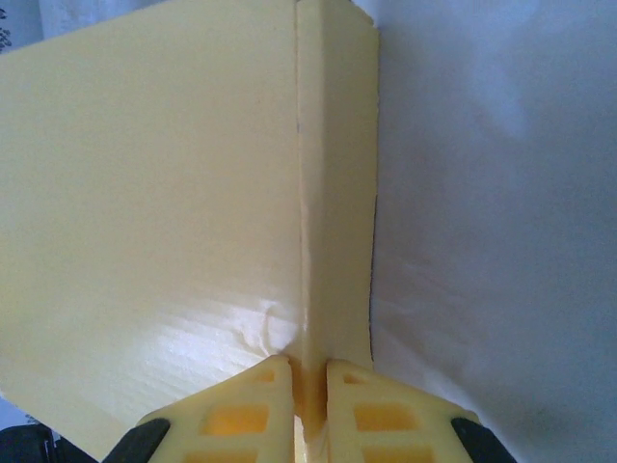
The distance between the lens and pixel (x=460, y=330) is 0.089 m.
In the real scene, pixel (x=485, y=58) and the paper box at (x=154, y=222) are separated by 0.095 m, point to point.
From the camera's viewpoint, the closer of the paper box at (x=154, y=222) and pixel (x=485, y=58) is pixel (x=485, y=58).
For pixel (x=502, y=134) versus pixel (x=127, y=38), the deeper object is pixel (x=127, y=38).
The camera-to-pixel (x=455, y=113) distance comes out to 0.082 m.
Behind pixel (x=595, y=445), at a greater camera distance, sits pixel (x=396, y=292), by 0.032 m.
